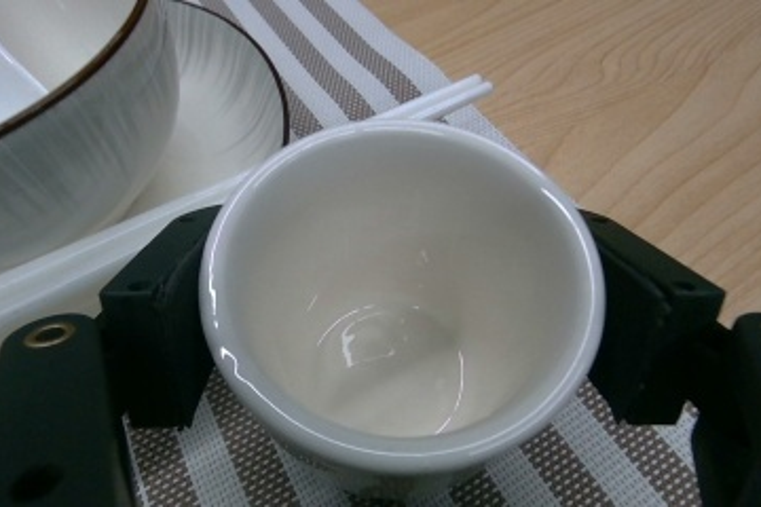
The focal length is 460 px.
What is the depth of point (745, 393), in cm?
6.4
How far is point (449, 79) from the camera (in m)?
0.20
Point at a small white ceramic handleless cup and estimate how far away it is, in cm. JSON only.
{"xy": [392, 385], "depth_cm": 11.5}
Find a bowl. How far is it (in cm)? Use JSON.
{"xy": [36, 180], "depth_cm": 9.5}
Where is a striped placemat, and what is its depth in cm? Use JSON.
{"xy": [595, 461], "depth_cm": 11.9}
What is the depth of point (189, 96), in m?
0.18
